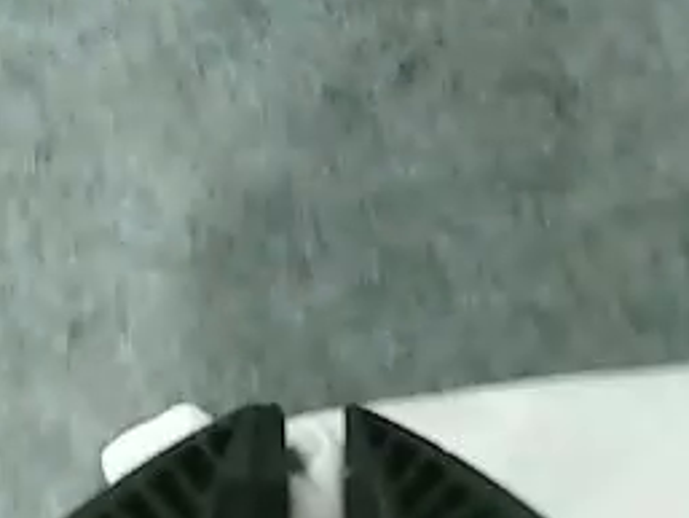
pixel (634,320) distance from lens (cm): 22.6
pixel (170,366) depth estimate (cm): 23.1
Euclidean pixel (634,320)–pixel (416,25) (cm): 6.9
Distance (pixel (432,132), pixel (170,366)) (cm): 6.7
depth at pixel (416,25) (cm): 22.5
